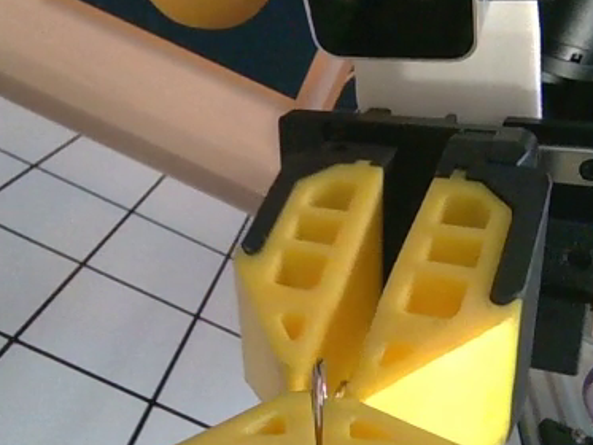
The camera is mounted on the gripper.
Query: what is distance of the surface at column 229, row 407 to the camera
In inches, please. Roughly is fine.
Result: Roughly 18 in from the viewpoint.
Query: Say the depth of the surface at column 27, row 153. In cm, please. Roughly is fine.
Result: About 60 cm.
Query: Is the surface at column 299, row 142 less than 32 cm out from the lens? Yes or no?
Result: Yes.
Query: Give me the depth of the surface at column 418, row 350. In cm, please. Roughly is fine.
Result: Its depth is about 11 cm.
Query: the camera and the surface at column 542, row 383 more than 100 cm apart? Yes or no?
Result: No.
